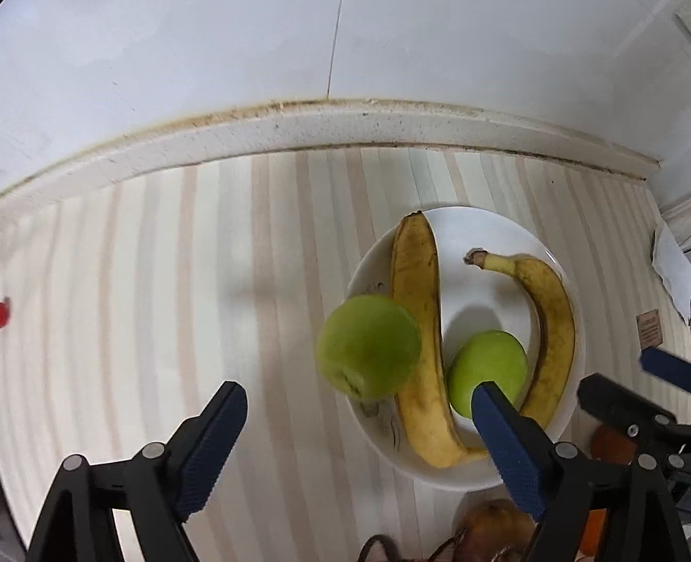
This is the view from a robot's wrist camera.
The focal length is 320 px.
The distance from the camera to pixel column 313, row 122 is 23.8 cm.
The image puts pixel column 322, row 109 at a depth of 22.9 cm.
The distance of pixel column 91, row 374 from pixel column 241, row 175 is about 21.3 cm.
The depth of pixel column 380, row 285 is 22.2 cm.
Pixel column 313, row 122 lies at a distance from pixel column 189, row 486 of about 25.3 cm.
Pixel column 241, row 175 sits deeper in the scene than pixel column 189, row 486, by 19.1 cm.
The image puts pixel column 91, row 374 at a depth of 19.3 cm.
